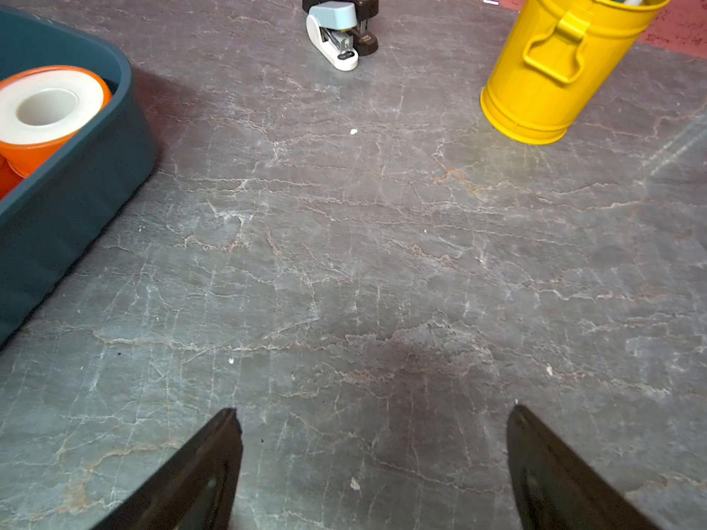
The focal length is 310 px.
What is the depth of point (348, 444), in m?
0.175
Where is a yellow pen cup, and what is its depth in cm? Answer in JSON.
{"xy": [554, 65], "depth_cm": 24.0}
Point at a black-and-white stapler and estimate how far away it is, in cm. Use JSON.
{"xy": [339, 32], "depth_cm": 30.8}
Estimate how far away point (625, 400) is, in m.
0.202
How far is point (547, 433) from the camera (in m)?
0.079
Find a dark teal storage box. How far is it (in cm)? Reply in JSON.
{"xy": [29, 247], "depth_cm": 16.4}
